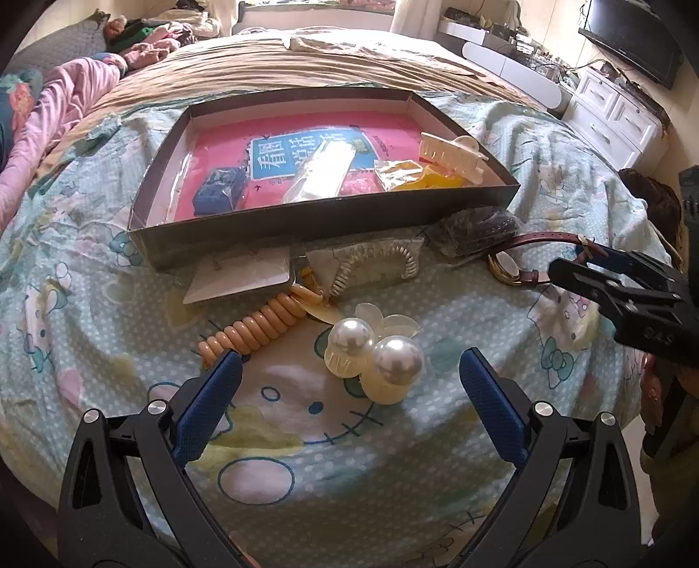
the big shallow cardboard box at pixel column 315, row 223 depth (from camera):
159 mm.
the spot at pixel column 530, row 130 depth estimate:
378 mm.
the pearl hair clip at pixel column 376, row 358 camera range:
107 mm.
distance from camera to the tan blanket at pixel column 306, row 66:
449 mm.
